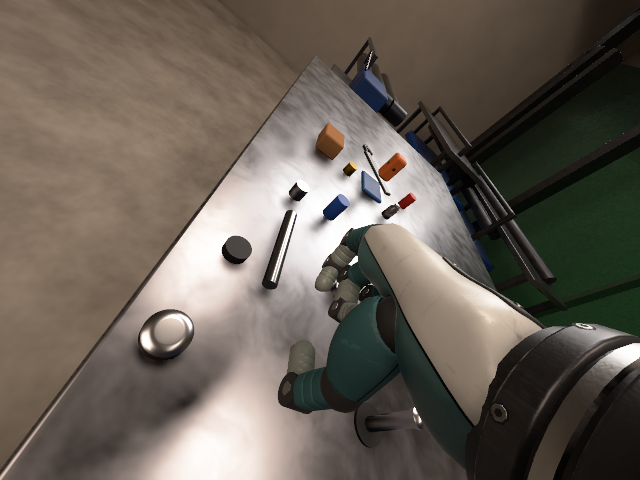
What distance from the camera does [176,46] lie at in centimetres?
209.4

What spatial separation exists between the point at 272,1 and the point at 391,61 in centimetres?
175.2

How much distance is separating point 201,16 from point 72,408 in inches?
148.38

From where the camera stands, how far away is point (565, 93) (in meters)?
2.748

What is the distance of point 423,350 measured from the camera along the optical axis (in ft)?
0.239

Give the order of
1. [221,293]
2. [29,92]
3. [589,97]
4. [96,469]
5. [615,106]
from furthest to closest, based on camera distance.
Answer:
[589,97]
[615,106]
[29,92]
[221,293]
[96,469]

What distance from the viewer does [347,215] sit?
0.557m

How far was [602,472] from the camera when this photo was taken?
0.039 metres

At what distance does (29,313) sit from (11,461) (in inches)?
37.36

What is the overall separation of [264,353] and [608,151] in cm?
345.1

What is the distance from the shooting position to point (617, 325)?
199.4cm

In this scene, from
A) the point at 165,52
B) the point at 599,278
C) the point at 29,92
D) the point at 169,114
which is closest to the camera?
the point at 29,92

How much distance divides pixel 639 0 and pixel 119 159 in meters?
5.529

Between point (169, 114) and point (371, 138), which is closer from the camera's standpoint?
point (371, 138)

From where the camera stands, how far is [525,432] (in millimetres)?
48

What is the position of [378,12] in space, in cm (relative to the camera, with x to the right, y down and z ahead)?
(75.1, -292.1, 322.2)

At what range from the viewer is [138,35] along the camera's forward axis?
1858 millimetres

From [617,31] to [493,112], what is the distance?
1.296 m

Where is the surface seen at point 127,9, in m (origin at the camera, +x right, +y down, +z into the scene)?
(-1.496, -1.791, 1.950)

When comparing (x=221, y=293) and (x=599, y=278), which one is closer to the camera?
(x=221, y=293)

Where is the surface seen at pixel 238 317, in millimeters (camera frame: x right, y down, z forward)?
(-91, 86, 279)

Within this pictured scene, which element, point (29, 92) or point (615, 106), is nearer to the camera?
point (29, 92)

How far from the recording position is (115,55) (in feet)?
5.245
